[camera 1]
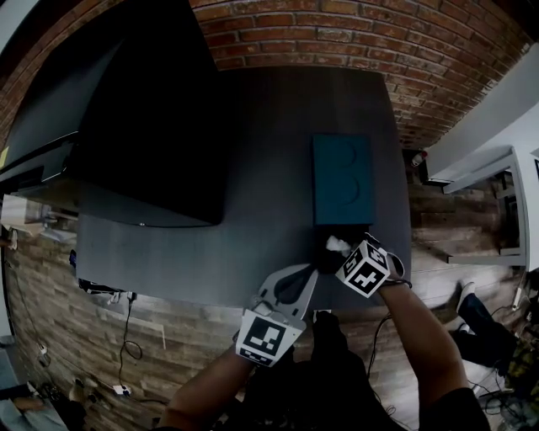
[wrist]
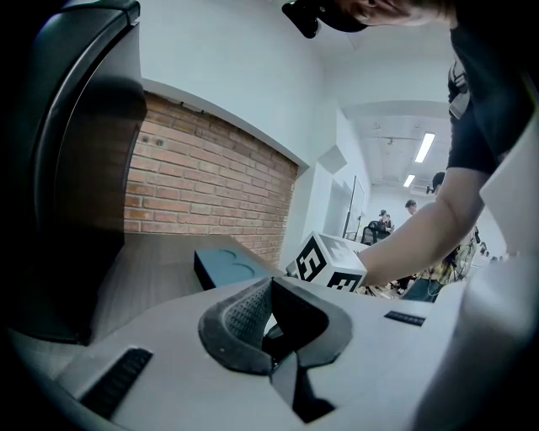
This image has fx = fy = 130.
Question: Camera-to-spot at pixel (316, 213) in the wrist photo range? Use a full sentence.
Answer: Relative to the camera, the spot at pixel (316, 213) in the wrist photo sits at a depth of 118.2 centimeters.

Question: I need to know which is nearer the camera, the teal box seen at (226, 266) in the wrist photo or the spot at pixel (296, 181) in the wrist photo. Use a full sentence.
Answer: Checking the teal box seen at (226, 266) in the wrist photo against the spot at pixel (296, 181) in the wrist photo, the one with less depth is the teal box seen at (226, 266) in the wrist photo.

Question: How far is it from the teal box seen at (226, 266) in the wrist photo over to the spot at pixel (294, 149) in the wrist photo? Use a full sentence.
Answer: A straight line from the teal box seen at (226, 266) in the wrist photo to the spot at pixel (294, 149) in the wrist photo would be 91.5 centimeters long.

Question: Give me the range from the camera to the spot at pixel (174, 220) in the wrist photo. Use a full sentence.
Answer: From where the picture was taken, the spot at pixel (174, 220) in the wrist photo is about 56.1 centimeters away.

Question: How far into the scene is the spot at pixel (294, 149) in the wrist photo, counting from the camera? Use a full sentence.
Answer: The distance from the camera to the spot at pixel (294, 149) in the wrist photo is 89.3 centimeters.

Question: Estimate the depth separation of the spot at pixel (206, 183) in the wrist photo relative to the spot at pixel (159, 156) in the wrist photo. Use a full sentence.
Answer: How much farther the spot at pixel (206, 183) in the wrist photo is than the spot at pixel (159, 156) in the wrist photo from the camera: 19.1 centimeters.

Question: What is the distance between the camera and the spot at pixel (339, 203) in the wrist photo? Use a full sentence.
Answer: The range from the camera to the spot at pixel (339, 203) in the wrist photo is 180.2 centimeters.

